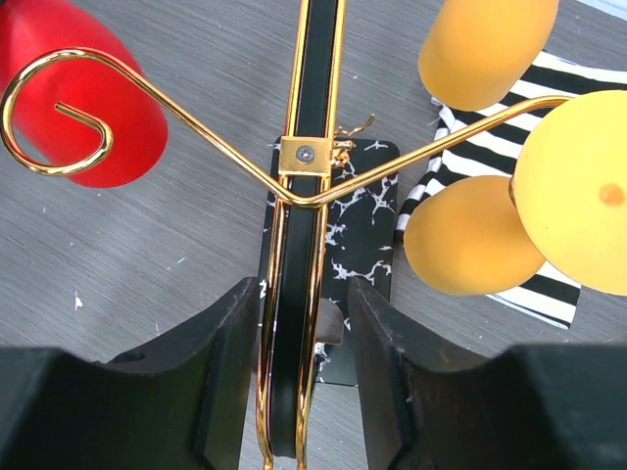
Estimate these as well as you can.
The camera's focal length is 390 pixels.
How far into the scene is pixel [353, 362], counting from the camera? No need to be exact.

0.39 m

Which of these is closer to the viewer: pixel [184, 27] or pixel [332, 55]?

Pixel [332, 55]

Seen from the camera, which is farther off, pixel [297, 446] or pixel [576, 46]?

Pixel [576, 46]

